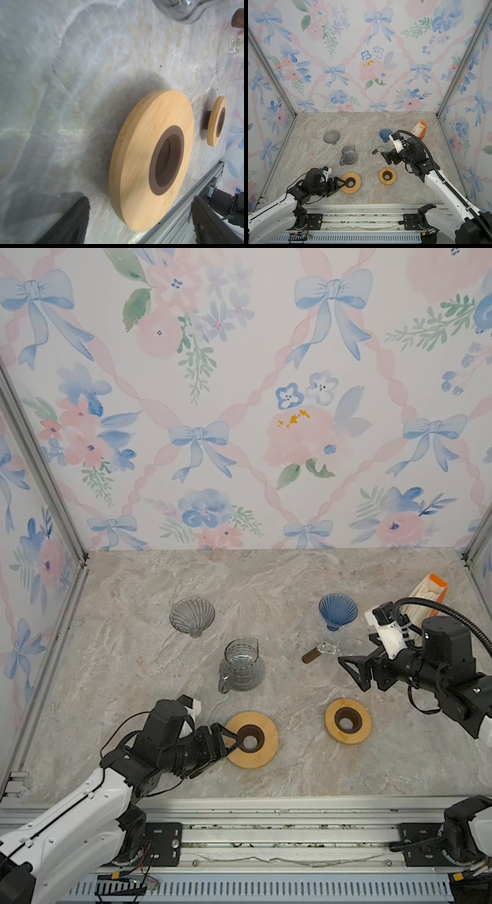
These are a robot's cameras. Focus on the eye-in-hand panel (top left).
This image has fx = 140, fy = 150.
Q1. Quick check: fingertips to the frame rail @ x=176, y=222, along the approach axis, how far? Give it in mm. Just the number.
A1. 92

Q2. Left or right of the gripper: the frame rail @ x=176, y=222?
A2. right

